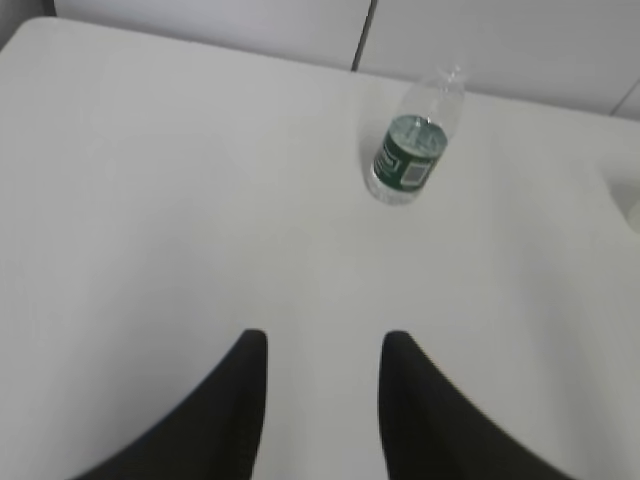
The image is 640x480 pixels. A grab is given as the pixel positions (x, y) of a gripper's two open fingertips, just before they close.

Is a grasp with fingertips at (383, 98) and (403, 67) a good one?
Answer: No

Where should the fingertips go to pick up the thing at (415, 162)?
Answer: [[408, 75], [466, 113]]

